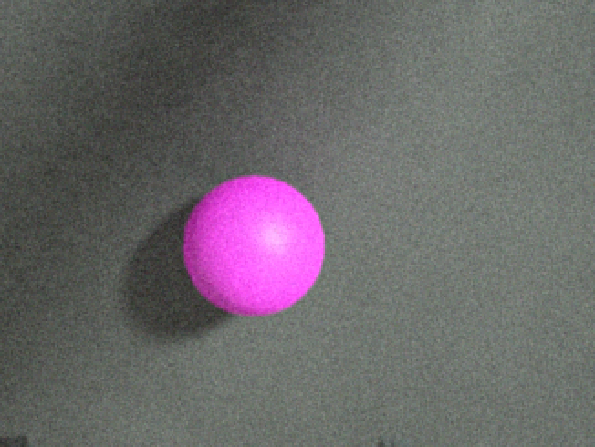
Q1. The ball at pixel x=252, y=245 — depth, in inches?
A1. 7.5in.

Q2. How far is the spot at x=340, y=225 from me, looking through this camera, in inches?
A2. 9.3in.

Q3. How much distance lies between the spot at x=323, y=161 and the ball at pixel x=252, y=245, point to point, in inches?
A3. 1.9in.

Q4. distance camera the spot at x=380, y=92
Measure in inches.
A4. 8.6in.

